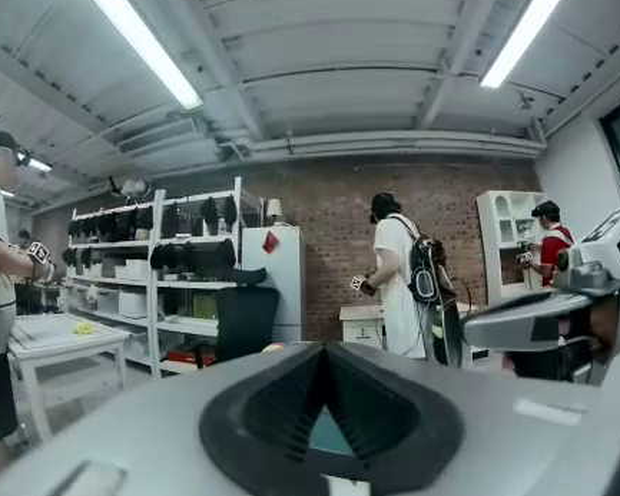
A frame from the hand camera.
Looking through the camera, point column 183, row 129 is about 2.055 meters away.
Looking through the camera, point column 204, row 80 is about 1.643 meters away.
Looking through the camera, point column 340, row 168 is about 2.604 meters away.
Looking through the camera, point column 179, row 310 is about 2.123 meters away.
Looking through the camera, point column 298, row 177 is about 2.661 meters away.
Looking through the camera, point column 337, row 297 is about 2.421 meters away.
